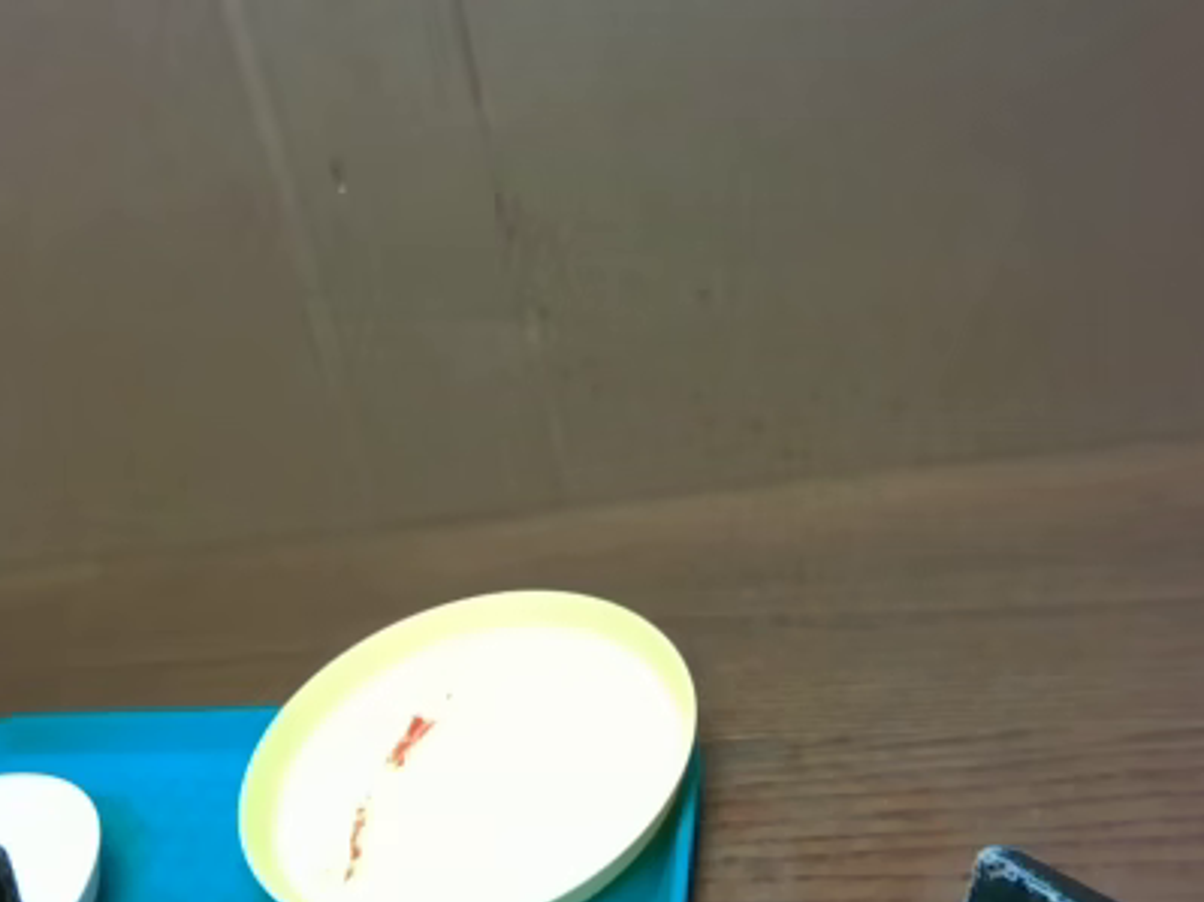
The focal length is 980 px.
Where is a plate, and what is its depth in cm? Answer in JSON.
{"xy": [466, 770], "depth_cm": 39.8}
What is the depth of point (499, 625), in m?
0.459
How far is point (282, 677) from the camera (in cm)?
53.6
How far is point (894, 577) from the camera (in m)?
0.475
